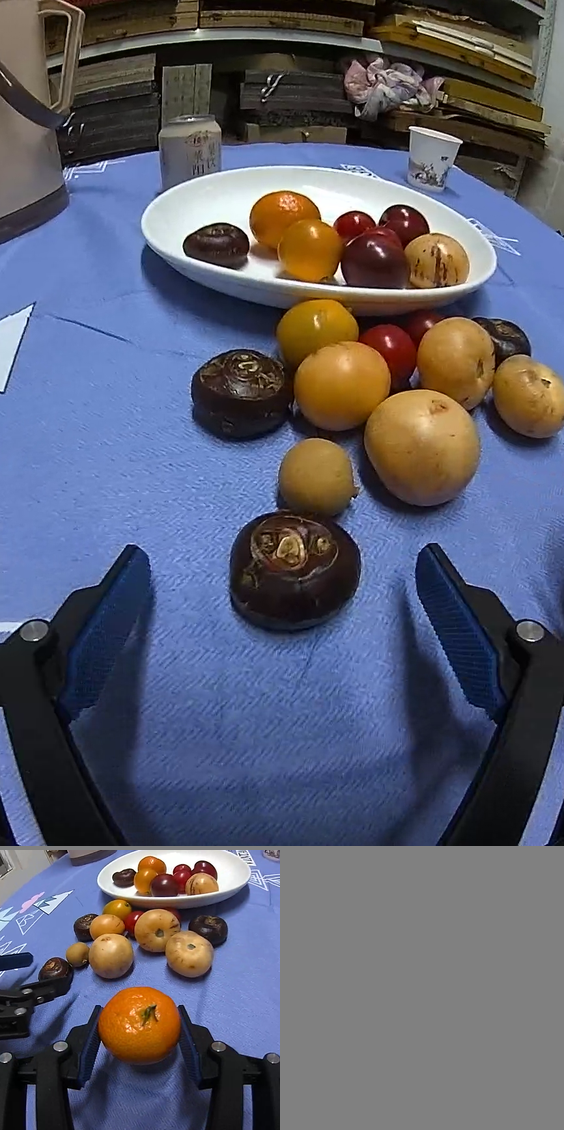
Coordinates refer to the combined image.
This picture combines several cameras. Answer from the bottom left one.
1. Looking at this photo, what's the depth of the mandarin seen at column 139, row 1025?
Close to 0.092 meters.
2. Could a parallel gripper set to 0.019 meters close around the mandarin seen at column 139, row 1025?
no
